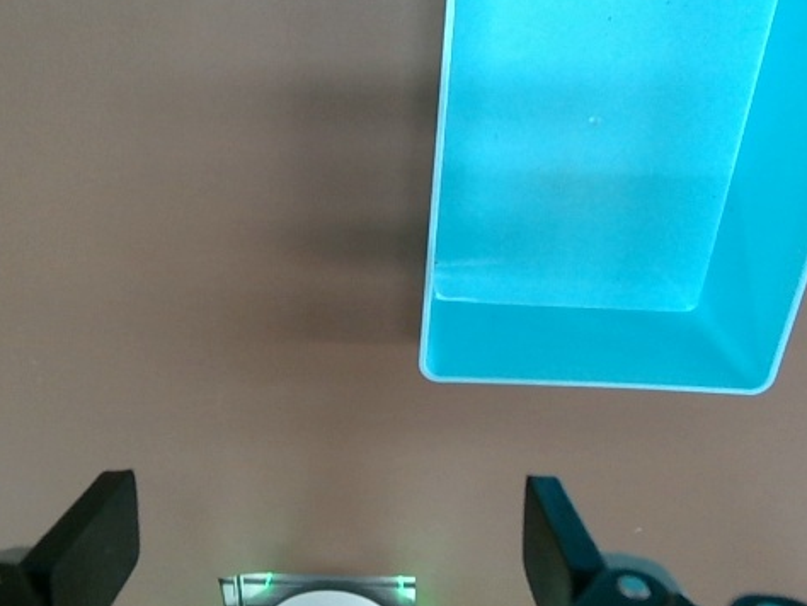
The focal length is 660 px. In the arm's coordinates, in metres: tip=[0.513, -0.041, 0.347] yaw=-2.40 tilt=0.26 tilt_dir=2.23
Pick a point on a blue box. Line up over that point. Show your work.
Blue box: pixel (669, 21)
Going straight down, the gripper lands at: (370, 161)
Offset right in the image ≈ 0.206 m
Offset up in the image ≈ 0.099 m
Image right, in the arm's axes = (cos(yaw), sin(yaw)) = (cos(-2.40), sin(-2.40)) = (-0.737, -0.675)
Image up, in the arm's axes = (-sin(yaw), cos(yaw)) = (0.675, -0.737)
Move = offset right · image right + offset up · image up = 0.206 · (-0.737, -0.675) + 0.099 · (0.675, -0.737) = (-0.085, -0.212) m
New position = tip + move = (0.513, -0.041) + (-0.085, -0.212) = (0.428, -0.253) m
Distance to move = √((-0.085)² + (-0.212)²) = 0.228 m
Already lined up (within 0.02 m)? 0.228 ≥ 0.02, so no
